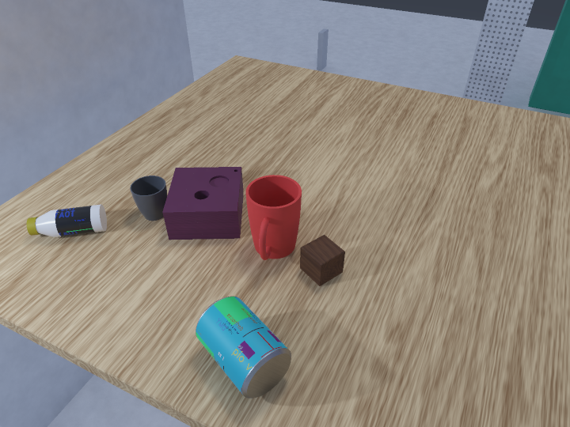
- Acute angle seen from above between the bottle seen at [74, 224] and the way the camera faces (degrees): 79
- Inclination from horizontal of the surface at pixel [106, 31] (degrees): 90
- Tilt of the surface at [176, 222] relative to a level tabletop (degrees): 90
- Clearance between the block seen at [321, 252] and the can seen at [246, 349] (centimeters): 13
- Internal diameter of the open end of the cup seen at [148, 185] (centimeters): 6
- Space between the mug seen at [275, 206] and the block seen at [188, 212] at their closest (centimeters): 2
